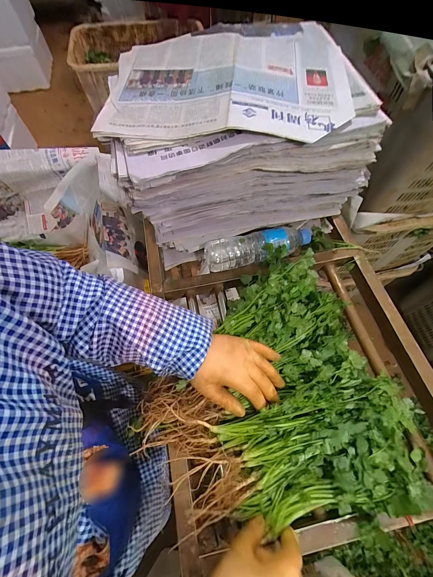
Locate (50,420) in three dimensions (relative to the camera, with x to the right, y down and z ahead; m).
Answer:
(-0.140, 0.112, 0.214)

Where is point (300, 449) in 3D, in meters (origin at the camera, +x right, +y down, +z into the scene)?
(0.116, 0.224, 0.353)

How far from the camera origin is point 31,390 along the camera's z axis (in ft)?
0.707

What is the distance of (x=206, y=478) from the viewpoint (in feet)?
1.124

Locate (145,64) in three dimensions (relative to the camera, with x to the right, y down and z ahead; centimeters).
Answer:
(-13.3, -42.0, 47.5)

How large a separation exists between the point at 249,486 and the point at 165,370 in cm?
19.3

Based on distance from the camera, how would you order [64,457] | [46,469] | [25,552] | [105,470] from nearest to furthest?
[25,552]
[46,469]
[64,457]
[105,470]

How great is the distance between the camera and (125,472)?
15.26 inches

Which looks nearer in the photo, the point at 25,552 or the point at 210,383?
the point at 25,552

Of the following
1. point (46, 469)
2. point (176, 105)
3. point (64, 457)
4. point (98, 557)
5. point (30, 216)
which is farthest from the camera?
point (30, 216)

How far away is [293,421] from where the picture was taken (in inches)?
13.86

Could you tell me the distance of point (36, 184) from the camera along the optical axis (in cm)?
70.5

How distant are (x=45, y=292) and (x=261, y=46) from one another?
0.544m

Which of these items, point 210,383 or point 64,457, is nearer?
point 64,457

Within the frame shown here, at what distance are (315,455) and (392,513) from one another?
0.340 ft

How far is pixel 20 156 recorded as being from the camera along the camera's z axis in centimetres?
68.8

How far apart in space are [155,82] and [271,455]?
0.614m

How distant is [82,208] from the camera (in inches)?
29.83

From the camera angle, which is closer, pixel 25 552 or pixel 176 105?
pixel 25 552

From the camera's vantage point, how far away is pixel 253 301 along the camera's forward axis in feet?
1.398

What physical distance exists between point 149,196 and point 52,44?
2509 mm

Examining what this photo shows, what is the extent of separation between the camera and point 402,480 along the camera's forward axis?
0.325 meters

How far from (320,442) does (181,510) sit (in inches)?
8.29
